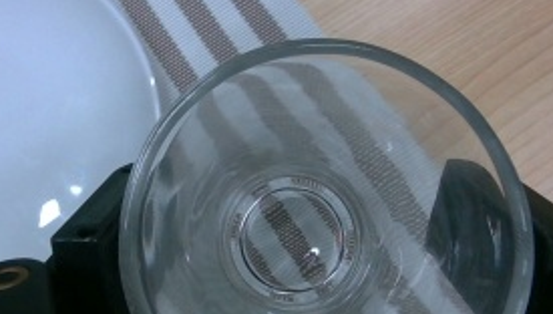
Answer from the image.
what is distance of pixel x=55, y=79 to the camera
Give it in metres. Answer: about 0.209 metres
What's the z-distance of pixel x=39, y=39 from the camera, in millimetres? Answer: about 211 millimetres
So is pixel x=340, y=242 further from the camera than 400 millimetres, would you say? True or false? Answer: false
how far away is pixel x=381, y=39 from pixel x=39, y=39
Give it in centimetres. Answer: about 16.5 centimetres
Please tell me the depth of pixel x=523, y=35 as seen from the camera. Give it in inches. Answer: about 8.0 inches
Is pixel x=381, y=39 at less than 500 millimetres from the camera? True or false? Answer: true
